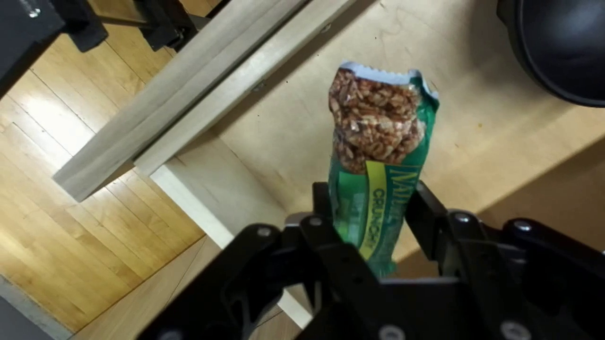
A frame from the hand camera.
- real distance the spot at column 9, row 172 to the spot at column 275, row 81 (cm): 124.8
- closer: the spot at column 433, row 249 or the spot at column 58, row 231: spot at column 433, row 249
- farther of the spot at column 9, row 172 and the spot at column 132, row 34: spot at column 9, row 172
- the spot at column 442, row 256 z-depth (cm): 11.9
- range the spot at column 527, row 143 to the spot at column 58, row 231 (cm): 137.0
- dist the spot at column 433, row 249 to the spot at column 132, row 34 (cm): 103.5
